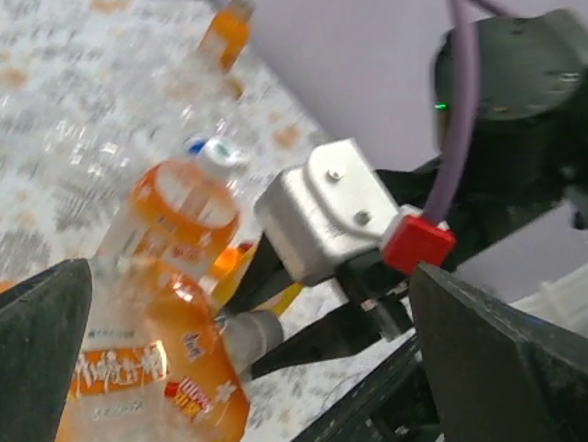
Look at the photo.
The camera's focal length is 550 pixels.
(1) Comparing the white cap at (221, 160) with the orange bottle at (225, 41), which is smaller in real life?
Solution: white cap
(2) Okay, so there's the white cap at (221, 160). Is the orange bottle closer to the camera than that, or farther?
Solution: farther
(3) The direction from the orange bottle to the white cap at (221, 160) in the image: down or up?
Solution: down
